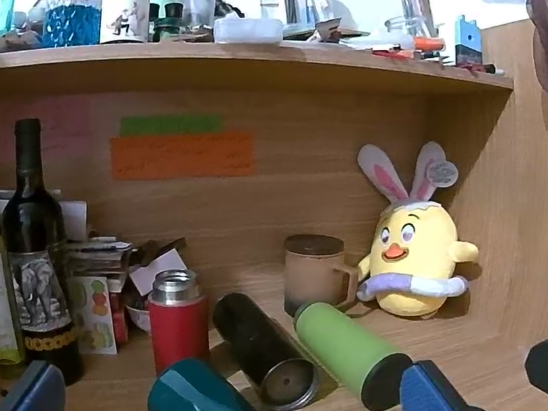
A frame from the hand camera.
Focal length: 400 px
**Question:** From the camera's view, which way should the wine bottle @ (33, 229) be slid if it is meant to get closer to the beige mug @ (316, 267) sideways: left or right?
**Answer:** Right

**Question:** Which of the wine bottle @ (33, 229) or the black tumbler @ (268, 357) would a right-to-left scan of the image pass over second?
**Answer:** The wine bottle

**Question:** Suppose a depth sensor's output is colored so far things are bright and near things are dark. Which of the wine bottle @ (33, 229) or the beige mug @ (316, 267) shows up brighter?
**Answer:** The beige mug

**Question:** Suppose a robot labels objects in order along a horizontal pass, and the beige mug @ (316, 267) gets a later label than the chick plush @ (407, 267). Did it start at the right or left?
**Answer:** Right

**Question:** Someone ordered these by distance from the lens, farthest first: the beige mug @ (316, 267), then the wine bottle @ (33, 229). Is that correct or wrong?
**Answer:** Correct

